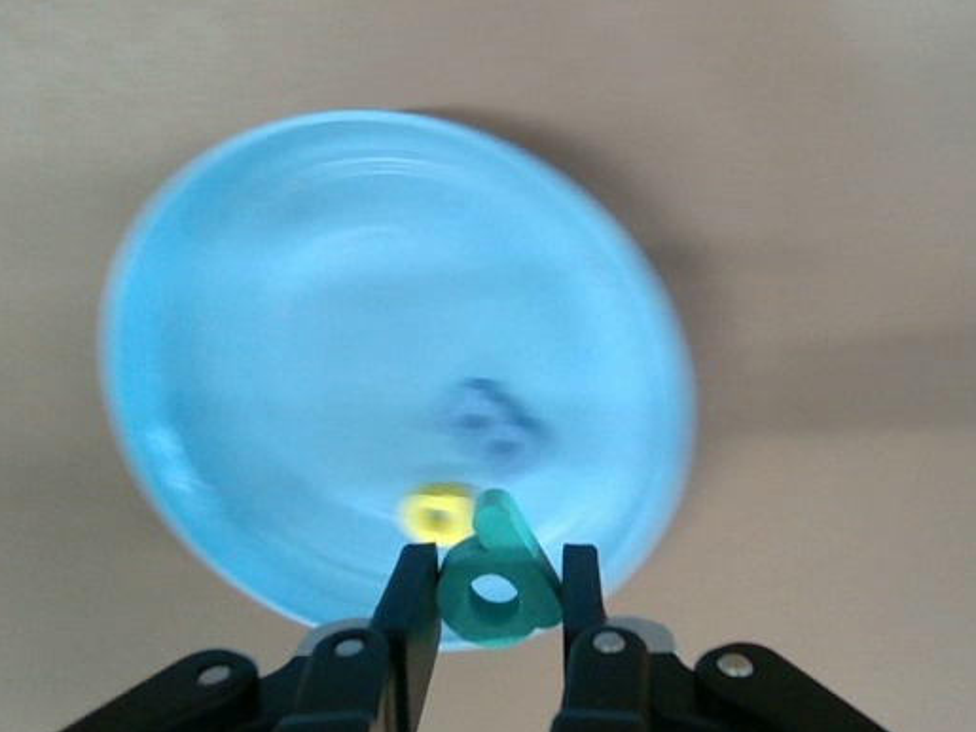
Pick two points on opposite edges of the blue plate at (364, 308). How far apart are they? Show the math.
Actual span: about 19.6 cm
Opposite edges: (105, 392), (676, 328)
Apparent span = sqrt((676 - 105)^2 + (392 - 328)^2) = 575 px
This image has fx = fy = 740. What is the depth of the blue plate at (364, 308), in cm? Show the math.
Distance = focal length * actual span / apparent span = 740 * 19.6 / 575 = 25.2 cm
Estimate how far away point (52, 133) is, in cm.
25.3
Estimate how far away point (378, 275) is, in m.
0.252
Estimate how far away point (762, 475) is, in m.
0.265
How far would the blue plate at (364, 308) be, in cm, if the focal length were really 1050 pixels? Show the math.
Distance = focal length * actual span / apparent span = 1050 * 19.6 / 575 = 35.8 cm
